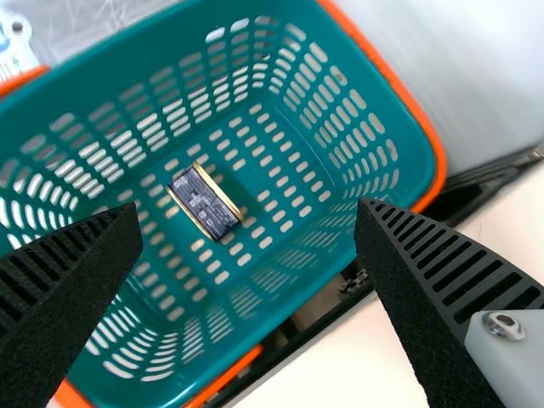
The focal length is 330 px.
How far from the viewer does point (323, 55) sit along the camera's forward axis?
341 mm

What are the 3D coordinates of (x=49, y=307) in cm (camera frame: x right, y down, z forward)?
(-5.2, 2.5, 7.6)

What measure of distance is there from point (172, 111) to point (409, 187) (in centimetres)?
26.1

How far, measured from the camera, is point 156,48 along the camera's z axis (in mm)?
288

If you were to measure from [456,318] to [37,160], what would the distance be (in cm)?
34.3

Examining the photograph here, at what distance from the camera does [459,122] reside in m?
0.453

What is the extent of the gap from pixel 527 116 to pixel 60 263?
1.504 ft

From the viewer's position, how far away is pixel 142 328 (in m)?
0.347

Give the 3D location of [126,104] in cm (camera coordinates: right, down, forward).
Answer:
(-14.0, -9.1, 31.7)

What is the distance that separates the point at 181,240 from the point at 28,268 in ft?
1.090

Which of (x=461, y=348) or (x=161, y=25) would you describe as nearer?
(x=461, y=348)

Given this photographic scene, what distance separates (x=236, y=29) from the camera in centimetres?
32.9

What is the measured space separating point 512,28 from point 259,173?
0.314 m

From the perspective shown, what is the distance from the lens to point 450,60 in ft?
1.352

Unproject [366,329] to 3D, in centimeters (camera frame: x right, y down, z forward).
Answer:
(6.4, 8.9, 22.5)

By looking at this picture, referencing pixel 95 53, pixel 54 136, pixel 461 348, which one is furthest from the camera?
pixel 54 136

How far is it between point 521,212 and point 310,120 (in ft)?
0.812

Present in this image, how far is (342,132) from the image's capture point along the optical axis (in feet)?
1.289

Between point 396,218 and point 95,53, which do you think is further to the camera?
point 95,53

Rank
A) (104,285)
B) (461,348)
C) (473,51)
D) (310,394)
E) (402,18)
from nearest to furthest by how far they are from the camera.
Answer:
(461,348), (104,285), (310,394), (473,51), (402,18)

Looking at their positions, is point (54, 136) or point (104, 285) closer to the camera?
point (104, 285)

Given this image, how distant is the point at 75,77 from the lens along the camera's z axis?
10.25 inches

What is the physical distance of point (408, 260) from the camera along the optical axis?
87mm
